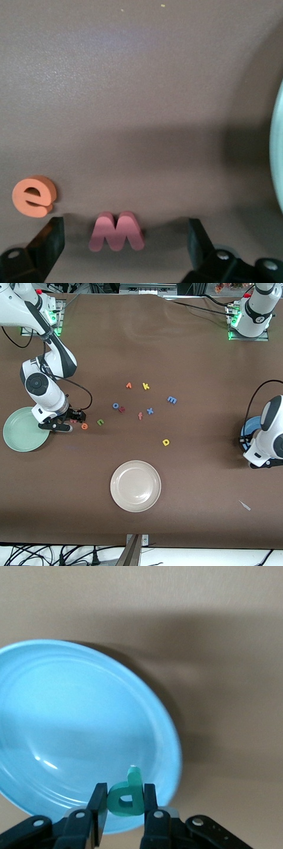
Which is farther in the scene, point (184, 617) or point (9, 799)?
point (9, 799)

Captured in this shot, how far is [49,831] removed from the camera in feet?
0.351

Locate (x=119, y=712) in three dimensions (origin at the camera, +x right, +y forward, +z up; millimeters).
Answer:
(-18, 192, -4)

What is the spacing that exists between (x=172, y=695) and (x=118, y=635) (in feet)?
0.209

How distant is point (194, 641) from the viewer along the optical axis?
0.169 meters

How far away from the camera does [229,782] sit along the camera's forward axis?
214 mm

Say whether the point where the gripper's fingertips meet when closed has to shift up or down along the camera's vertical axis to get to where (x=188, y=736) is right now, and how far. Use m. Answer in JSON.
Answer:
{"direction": "up", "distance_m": 0.039}

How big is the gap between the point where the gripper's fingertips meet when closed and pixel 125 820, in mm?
81

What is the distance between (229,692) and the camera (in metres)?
0.180

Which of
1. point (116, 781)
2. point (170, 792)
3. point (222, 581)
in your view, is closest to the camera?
point (222, 581)

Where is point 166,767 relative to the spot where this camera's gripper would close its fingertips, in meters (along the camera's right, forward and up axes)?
(0.034, 0.033, 0.013)

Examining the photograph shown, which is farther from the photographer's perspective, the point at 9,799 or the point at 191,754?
the point at 9,799

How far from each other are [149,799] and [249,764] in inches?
4.46

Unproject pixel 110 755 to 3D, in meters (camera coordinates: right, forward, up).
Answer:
(-0.029, 0.214, -0.045)

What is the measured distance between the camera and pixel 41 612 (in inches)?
6.96

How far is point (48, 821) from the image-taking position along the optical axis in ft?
0.360

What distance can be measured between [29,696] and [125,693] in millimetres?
90

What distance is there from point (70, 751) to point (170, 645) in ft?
0.445

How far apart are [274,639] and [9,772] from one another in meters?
0.267

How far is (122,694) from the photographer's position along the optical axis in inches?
7.21

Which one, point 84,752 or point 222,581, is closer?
point 222,581

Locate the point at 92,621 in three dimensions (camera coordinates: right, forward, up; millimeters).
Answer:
(-37, 173, 66)

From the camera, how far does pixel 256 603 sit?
0.500 feet

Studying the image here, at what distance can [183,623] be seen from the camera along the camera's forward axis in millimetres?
165

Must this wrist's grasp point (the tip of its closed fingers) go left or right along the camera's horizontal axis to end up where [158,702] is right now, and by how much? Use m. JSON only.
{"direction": "right", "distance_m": 0.024}

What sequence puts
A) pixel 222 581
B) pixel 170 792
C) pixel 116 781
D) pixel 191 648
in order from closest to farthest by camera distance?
pixel 222 581, pixel 191 648, pixel 170 792, pixel 116 781
